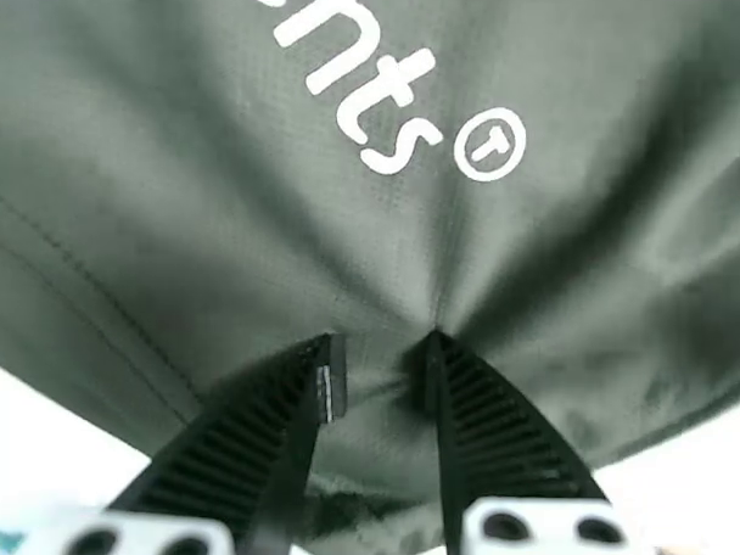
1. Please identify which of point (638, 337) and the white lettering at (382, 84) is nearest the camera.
the white lettering at (382, 84)
